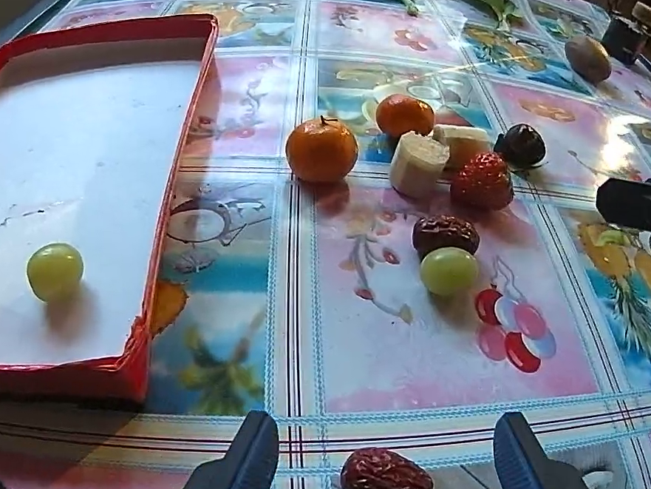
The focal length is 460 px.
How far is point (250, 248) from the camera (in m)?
0.197
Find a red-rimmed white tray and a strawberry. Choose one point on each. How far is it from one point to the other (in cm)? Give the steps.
Red-rimmed white tray: pixel (60, 143), depth ~ 21.0 cm
Strawberry: pixel (483, 180), depth ~ 22.4 cm
Offset across the image ~ 24.8 cm
Depth offset = 22.4 - 21.0 = 1.4 cm
Distance = sqrt(offset across the image**2 + depth offset**2) = sqrt(24.8**2 + 1.4**2) = 24.8 cm
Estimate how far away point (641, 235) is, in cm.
26.6
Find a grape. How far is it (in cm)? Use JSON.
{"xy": [56, 267], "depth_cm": 14.6}
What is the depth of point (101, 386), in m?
0.128
